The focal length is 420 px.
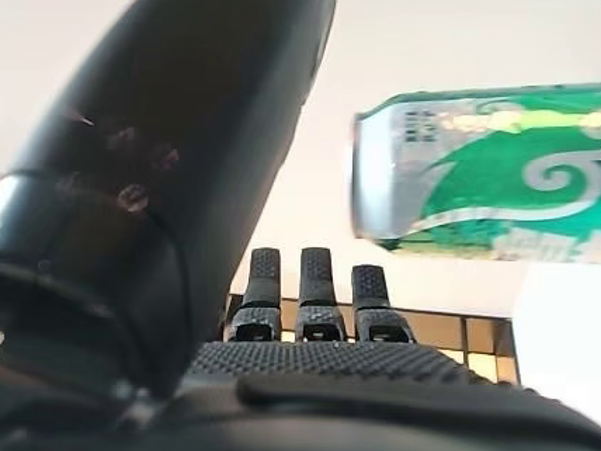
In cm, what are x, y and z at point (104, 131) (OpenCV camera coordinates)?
(-2.6, -1.2, 5.3)

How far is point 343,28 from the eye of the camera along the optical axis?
1.080ft

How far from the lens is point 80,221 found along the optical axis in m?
0.049

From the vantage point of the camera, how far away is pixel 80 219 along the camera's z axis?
4.9 centimetres

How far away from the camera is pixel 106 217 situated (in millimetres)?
49

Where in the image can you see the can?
(563, 177)

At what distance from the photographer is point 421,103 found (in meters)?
0.158

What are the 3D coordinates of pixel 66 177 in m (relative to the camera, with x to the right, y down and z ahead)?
(-0.029, -0.006, 0.050)

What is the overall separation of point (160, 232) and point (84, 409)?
2.5 cm

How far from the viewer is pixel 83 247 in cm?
4.7

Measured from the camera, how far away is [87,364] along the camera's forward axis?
52mm

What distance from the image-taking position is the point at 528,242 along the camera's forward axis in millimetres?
153
